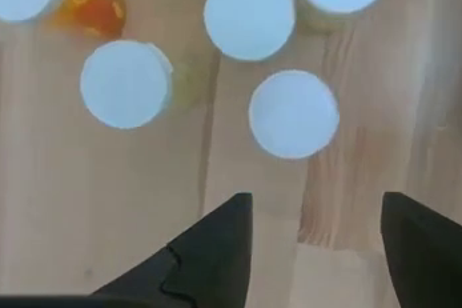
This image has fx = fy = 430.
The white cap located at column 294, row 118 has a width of 26 millimeters.
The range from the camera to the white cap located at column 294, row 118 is 127 millimeters.
